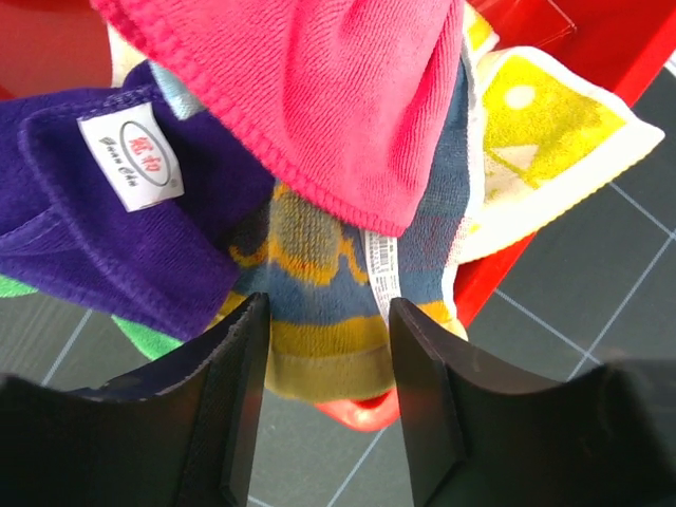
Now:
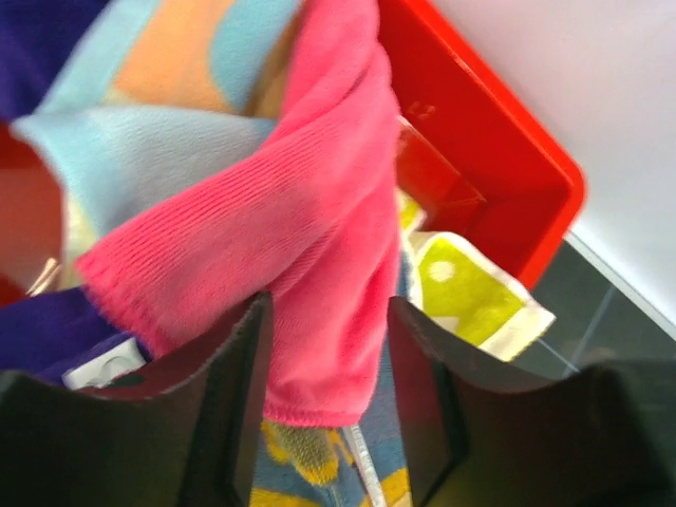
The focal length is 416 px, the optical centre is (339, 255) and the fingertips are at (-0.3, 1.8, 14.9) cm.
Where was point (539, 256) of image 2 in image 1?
[644, 64]
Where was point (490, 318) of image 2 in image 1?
[579, 142]
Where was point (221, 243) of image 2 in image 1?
out of view
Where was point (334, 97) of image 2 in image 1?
out of view
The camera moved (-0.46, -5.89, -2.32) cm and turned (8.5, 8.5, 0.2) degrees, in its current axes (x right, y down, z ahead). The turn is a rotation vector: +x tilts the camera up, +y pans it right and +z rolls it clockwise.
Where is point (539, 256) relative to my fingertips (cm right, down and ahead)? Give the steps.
In image 1: (644, 64)
Lens distortion: small
With the camera's turn undone = (644, 64) rotated by (-8.5, -8.5, -0.2) degrees = (545, 146)
Shift in y = 146 − 256 = -110 px
Pixels from centre = 146 − 255 = -109 px
Depth = (focal length × move down − pixels from centre × move ahead) ÷ shift = (416 × (-5.89) − (-109) × (-2.32)) ÷ (-110) = (-2450.24 − 252.88) ÷ (-110) = -2703.12 ÷ (-110) = 24.6 cm
Right of the camera = (x − centre x) × depth ÷ focal length = (539 − 339) × 24.6 ÷ 416 = 11.8 cm
Down from the camera = (y − centre y) × depth ÷ focal length = (256 − 255) × 24.6 ÷ 416 = 0.1 cm
Offset = (right, down, depth) − fingertips = (11.8, 0.1, 24.6) − (-0.3, 1.8, 14.9) = (12.1, -1.7, 9.7) cm
If I closed now, would that point be between the fingertips? no
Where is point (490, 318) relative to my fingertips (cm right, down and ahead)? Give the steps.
In image 1: (579, 142)
Lens distortion: small
With the camera's turn undone = (579, 142) rotated by (-8.5, -8.5, -0.2) degrees = (497, 211)
Shift in y = 211 − 318 = -107 px
Pixels from centre = 211 − 255 = -44 px
Depth = (focal length × move down − pixels from centre × move ahead) ÷ shift = (416 × (-5.89) − (-44) × (-2.32)) ÷ (-107) = (-2450.24 − 102.08) ÷ (-107) = -2552.32 ÷ (-107) = 23.9 cm
Right of the camera = (x − centre x) × depth ÷ focal length = (490 − 339) × 23.9 ÷ 416 = 8.7 cm
Down from the camera = (y − centre y) × depth ÷ focal length = (318 − 255) × 23.9 ÷ 416 = 3.6 cm
Offset = (right, down, depth) − fingertips = (8.7, 3.6, 23.9) − (-0.3, 1.8, 14.9) = (9.0, 1.8, 9.0) cm
If I closed now, would that point be between the fingertips? no
